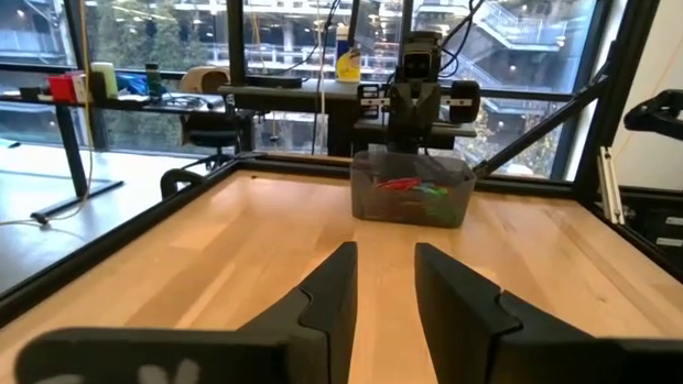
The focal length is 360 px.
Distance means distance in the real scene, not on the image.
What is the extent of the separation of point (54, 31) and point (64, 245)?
2698 millimetres

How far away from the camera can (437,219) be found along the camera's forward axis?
559 mm

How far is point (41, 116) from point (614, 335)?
16.281ft

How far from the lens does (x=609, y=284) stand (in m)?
0.430

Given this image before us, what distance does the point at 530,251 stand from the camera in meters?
0.499

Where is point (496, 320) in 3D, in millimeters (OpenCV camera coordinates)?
(27, 22, 61)

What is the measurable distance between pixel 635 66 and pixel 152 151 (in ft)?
13.278

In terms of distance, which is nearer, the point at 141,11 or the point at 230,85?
the point at 230,85

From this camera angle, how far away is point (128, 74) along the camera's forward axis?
7.889 ft

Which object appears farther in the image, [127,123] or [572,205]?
[127,123]

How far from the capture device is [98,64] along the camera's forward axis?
2067 millimetres

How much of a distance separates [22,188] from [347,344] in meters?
3.730

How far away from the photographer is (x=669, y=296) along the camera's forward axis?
0.411m

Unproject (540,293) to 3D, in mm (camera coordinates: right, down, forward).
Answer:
(229, 117, 405)

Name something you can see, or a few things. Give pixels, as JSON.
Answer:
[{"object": "rubber bands", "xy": [412, 185]}]

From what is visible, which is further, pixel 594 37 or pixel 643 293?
pixel 594 37

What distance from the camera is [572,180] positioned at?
2.417 feet

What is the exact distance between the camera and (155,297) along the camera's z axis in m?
0.367
